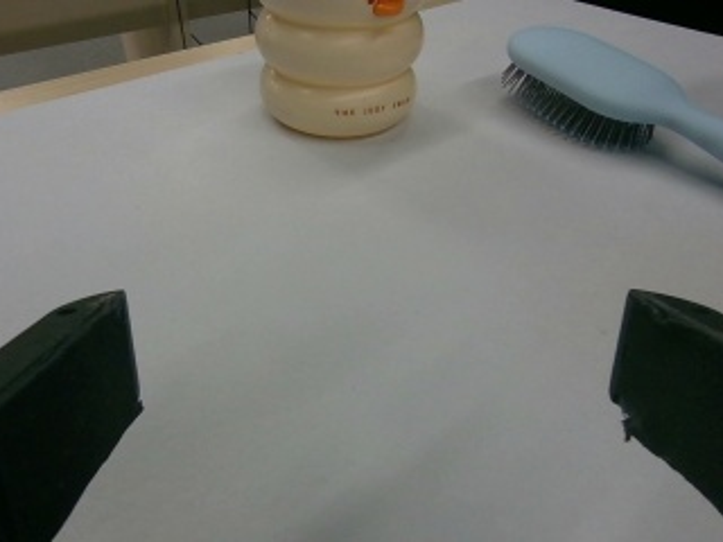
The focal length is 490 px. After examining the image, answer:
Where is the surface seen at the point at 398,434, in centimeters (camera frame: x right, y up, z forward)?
(1.2, -5.5, 16.4)

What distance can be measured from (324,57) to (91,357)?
0.787 ft

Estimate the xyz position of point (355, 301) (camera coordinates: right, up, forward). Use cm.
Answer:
(-0.3, -1.3, 20.9)

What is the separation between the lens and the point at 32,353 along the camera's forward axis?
0.216ft

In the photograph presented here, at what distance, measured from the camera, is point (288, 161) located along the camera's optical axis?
290 millimetres

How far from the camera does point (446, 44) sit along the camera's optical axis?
0.459 m

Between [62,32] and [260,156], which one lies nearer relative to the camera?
[260,156]

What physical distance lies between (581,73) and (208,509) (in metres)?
0.311

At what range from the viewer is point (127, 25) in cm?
156.4

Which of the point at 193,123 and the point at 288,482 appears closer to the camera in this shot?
the point at 288,482

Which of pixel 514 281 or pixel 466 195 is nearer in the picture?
pixel 514 281

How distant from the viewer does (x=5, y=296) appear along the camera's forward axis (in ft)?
0.646

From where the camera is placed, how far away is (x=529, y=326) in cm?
20.5

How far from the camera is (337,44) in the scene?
26.9cm

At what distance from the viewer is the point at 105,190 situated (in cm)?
25.7

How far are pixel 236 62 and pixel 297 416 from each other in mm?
335

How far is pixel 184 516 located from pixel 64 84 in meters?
0.409

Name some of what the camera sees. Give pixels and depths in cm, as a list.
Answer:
- cup (340, 71): 27.6 cm
